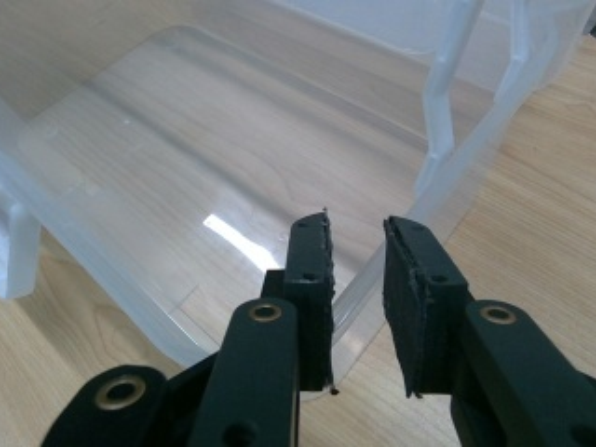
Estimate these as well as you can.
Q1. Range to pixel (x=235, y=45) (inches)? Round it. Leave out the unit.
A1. 13

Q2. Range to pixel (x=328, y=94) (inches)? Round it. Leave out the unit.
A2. 12

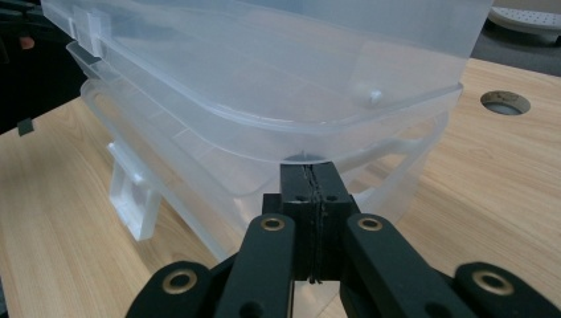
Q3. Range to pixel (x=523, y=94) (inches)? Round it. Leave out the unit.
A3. 14

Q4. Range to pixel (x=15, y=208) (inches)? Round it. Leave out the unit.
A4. 13

